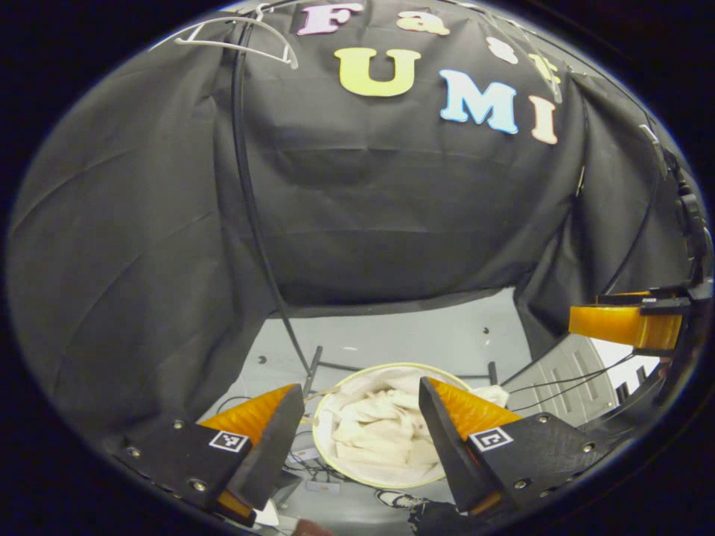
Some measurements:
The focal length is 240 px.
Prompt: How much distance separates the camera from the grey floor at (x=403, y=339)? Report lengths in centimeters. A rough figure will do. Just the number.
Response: 110

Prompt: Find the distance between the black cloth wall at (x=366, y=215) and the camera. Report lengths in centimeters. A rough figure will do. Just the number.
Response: 89

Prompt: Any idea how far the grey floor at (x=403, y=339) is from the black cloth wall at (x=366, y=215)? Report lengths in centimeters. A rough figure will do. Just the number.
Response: 68

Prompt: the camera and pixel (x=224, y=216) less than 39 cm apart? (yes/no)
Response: no

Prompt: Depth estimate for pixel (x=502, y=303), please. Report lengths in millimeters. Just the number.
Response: 1235

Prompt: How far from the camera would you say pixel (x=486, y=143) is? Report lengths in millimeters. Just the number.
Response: 739

